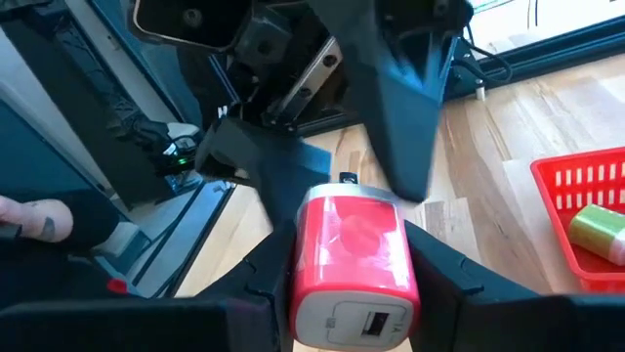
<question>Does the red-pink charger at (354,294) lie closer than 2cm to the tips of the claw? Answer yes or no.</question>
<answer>no</answer>
